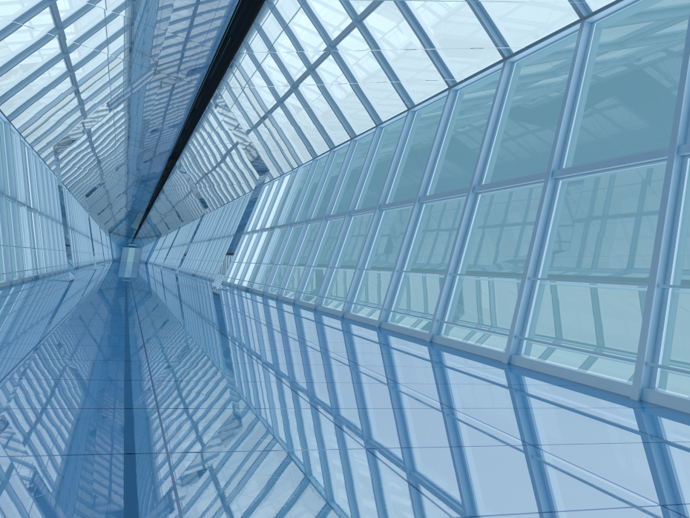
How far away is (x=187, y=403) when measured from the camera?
4.52 m

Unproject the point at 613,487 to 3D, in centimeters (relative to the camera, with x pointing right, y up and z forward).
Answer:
(125, -101, 334)

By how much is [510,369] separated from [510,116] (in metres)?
37.2

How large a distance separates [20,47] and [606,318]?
136 feet

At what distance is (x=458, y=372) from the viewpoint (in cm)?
672

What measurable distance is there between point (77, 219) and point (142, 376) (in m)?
37.0

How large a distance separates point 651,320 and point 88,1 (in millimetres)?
7119

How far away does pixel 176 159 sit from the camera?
59.7ft

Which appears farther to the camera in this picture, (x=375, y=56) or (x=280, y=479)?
(x=375, y=56)

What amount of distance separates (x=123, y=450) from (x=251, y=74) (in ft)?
22.6

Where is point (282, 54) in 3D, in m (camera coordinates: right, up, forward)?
(-0.88, 2.75, 8.33)

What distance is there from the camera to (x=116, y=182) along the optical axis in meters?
27.3

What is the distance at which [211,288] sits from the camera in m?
23.4

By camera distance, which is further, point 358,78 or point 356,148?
point 356,148

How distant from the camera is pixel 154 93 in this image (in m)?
11.0

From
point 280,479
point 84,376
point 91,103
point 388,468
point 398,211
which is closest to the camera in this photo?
point 280,479

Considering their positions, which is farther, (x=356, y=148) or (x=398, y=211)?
(x=356, y=148)

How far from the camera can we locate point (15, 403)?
13.8 feet

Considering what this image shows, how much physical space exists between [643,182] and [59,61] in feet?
148

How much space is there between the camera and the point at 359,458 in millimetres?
3529

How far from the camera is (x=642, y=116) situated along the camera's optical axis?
154ft

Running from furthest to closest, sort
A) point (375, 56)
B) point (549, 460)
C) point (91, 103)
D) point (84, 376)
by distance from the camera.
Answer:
1. point (91, 103)
2. point (375, 56)
3. point (84, 376)
4. point (549, 460)

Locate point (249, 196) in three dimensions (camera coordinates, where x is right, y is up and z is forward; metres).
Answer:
(-4.90, 3.18, 32.86)
